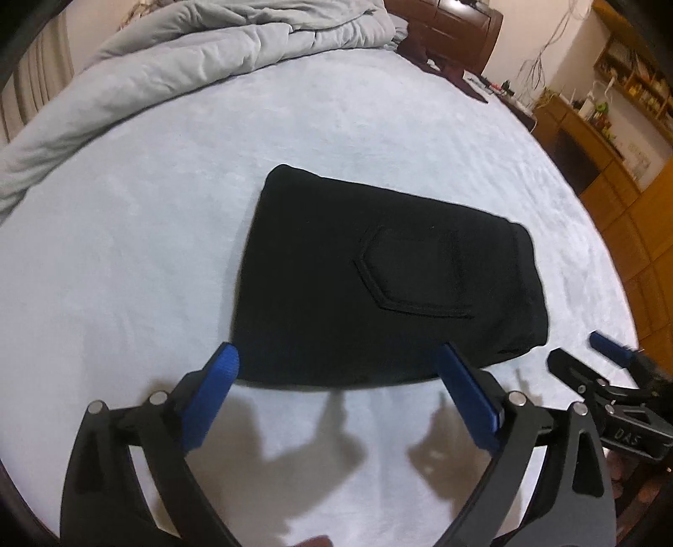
[INFO] lens-to-pale bed sheet near (126,261) distance: 20 cm
[INFO] the black pants near (378,285) camera depth: 21 cm
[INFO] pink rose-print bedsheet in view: NO
